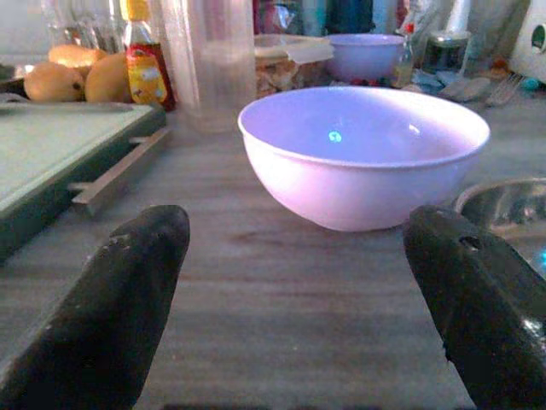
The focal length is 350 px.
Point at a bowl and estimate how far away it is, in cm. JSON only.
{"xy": [363, 153], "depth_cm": 25.0}
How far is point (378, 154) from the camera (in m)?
0.246
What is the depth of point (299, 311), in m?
0.158
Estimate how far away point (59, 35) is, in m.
0.604
